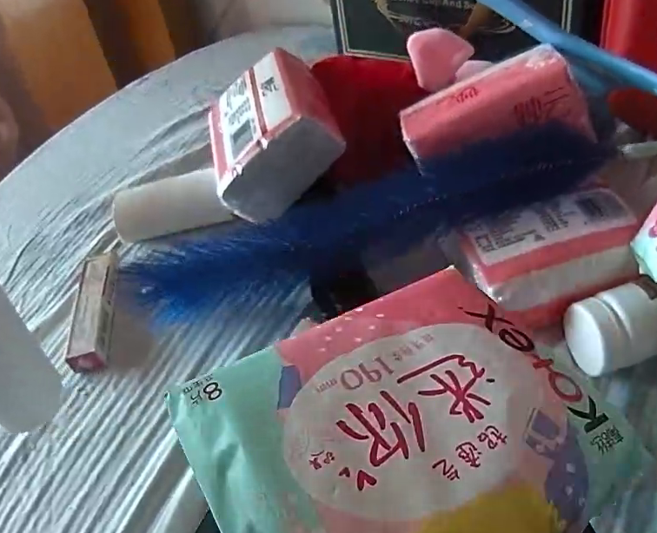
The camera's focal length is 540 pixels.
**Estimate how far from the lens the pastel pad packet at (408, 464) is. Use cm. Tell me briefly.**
Looks like 8.5 centimetres.

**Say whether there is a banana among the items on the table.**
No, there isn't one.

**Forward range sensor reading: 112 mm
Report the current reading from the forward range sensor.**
The forward range sensor reads 112 mm.

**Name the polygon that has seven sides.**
A heptagon.

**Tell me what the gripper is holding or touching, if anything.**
Nothing that can be seen.

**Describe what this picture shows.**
A cluttered table with a wrinkled white covering holds a pink and mint Kotex packet, several pink and white wrapped packs, a fluffy blue strip, a white bottle and other small items.

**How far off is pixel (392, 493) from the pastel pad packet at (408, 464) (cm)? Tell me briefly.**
About 0.6 centimetres.

